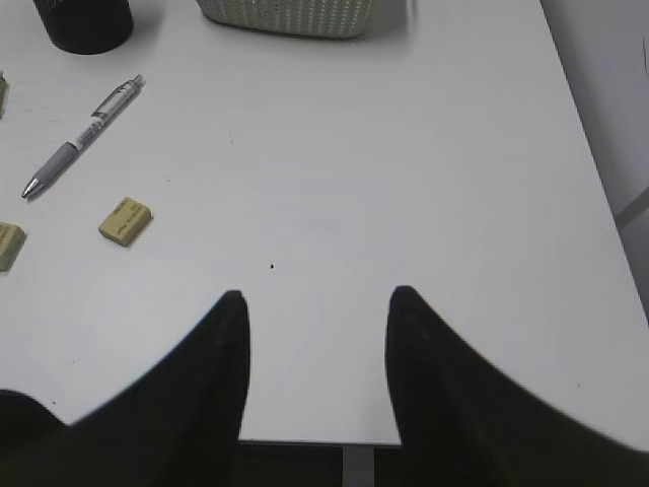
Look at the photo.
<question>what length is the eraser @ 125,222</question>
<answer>0.034 m</answer>
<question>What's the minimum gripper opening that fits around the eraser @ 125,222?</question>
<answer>0.024 m</answer>
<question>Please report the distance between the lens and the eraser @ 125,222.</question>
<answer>0.351 m</answer>
